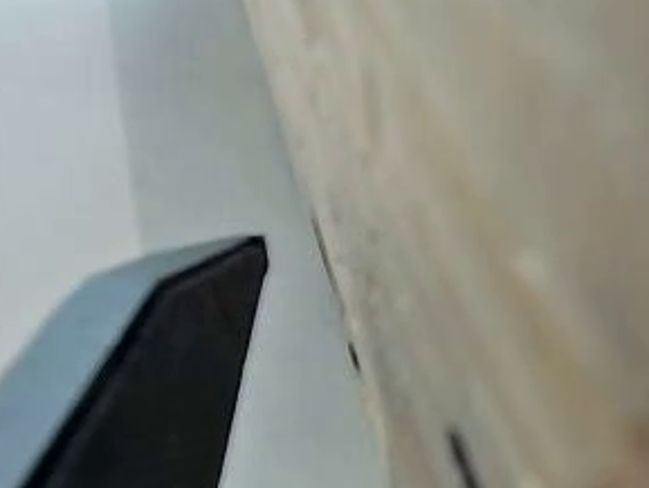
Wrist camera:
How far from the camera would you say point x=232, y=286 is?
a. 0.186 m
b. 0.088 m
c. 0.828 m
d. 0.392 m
b
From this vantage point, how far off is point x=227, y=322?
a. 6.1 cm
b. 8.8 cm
b
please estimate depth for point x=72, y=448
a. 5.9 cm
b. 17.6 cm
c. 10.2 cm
a
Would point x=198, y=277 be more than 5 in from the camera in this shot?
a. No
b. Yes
a
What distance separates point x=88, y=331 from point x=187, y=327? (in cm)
1.1 cm
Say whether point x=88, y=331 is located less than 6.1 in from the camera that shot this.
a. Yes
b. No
a
